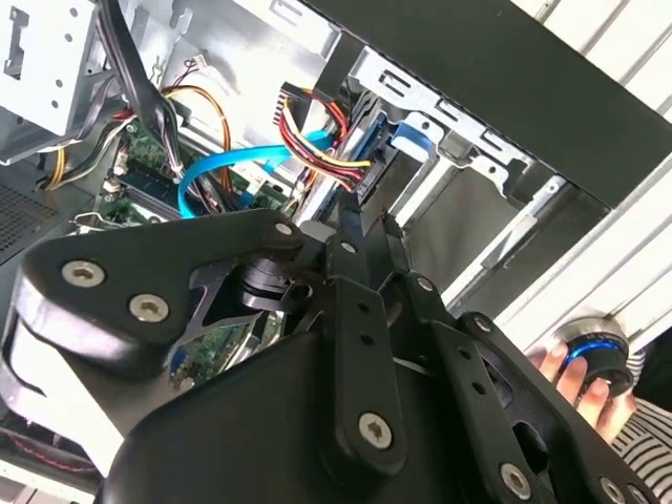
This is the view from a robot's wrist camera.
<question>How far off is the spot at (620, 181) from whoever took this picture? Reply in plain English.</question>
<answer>6 in.</answer>
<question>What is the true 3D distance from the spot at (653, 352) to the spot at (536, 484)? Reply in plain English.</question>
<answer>Close to 30 in.</answer>
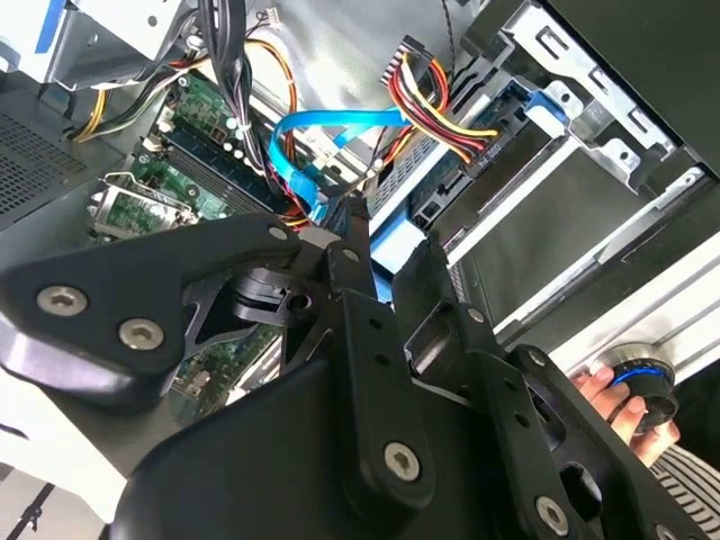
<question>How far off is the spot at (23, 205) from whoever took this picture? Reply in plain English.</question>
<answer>10 in.</answer>
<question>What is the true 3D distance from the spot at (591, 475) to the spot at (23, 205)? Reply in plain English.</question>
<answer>Close to 12 in.</answer>
